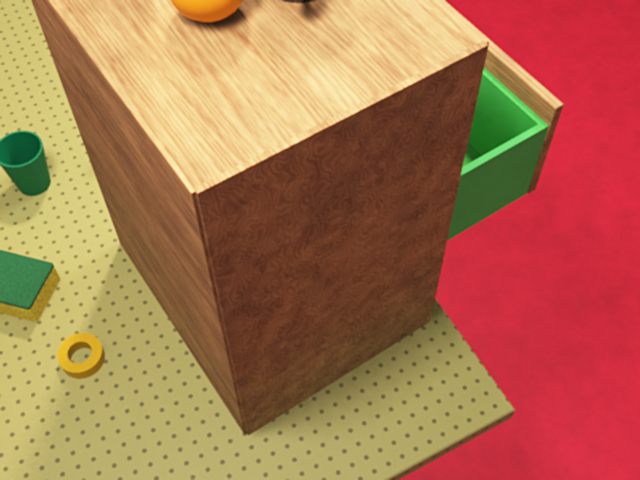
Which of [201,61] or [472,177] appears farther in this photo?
[472,177]

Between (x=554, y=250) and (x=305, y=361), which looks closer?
(x=305, y=361)

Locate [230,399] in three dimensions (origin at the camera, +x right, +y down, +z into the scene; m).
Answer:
(-0.107, 0.191, 1.001)

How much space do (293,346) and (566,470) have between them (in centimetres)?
106.7

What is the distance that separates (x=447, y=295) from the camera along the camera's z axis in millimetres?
2015

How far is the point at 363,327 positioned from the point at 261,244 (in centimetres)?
30.9

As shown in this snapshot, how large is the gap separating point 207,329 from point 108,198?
28.2 cm

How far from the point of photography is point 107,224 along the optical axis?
4.039 feet

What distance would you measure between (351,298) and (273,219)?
238 mm

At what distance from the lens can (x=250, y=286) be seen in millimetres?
784

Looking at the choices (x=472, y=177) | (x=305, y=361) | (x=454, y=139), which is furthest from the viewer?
(x=305, y=361)

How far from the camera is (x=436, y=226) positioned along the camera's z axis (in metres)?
0.929

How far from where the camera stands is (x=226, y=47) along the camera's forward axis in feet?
2.383

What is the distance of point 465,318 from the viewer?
6.493 ft

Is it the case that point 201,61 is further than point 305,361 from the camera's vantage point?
No

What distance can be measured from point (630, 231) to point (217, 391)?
1.408m

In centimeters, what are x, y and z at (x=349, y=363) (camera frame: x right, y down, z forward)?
(3.8, 15.8, 107.2)

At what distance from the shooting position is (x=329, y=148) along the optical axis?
0.697m

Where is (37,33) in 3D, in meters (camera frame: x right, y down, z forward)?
(-0.494, -0.361, 1.464)

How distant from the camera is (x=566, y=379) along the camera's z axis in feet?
6.197

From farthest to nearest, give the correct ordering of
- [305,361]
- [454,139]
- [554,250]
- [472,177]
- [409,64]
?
[554,250]
[305,361]
[472,177]
[454,139]
[409,64]

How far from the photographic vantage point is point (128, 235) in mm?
1084

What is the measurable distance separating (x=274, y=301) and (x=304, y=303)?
0.168ft
